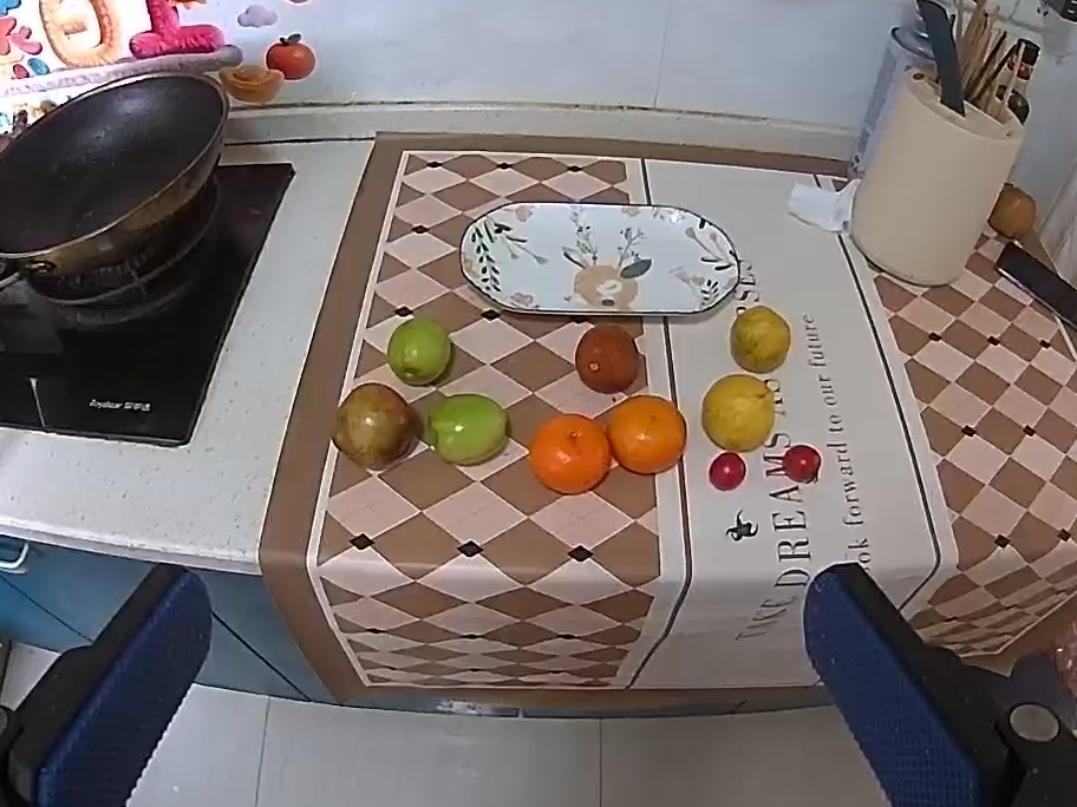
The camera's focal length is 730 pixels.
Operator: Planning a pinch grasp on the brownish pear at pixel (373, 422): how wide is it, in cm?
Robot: 6.6
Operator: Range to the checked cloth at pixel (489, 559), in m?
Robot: 0.536
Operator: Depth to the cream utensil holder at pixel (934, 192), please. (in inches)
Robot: 25.2
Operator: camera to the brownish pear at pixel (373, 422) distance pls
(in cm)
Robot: 55.6
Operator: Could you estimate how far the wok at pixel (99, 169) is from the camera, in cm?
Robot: 73.5
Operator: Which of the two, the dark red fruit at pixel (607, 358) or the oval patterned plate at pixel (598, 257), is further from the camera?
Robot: oval patterned plate
